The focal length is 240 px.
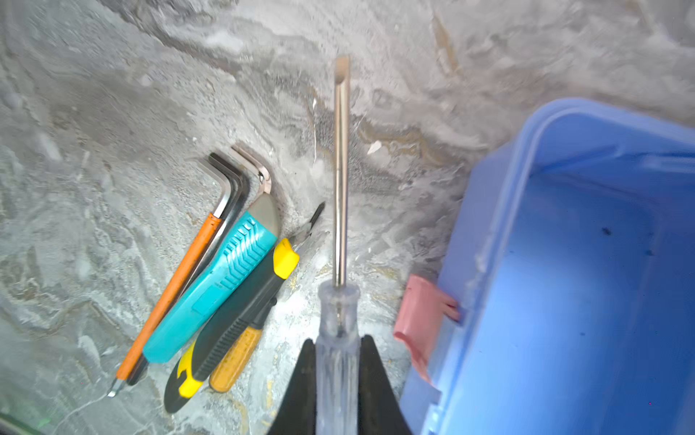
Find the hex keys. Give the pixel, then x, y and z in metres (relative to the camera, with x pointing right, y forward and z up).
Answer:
(229,184), at (-0.086, 0.206, 0.023)

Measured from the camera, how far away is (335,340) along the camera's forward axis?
0.082 meters

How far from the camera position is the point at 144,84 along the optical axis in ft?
0.736

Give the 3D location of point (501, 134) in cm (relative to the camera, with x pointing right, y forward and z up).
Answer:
(13.6, 19.1, 5.9)

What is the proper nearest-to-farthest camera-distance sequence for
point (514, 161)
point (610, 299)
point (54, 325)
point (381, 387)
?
point (381, 387)
point (514, 161)
point (610, 299)
point (54, 325)

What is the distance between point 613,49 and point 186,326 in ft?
1.262

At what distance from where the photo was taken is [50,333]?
230 mm

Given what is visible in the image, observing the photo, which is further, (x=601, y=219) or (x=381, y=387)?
(x=601, y=219)

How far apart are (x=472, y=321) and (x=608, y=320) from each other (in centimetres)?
14.9

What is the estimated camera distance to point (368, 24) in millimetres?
203

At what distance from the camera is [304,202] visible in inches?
8.13

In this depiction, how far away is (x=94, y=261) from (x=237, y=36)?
0.770ft

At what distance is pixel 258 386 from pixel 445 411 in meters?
0.154

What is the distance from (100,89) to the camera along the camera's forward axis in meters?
0.229

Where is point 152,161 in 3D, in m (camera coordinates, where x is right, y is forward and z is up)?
(-0.162, 0.222, 0.045)

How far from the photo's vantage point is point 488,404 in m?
0.187

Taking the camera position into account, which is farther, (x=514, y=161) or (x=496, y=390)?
(x=496, y=390)

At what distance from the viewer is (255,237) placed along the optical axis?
7.38 inches

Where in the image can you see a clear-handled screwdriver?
[339, 226]
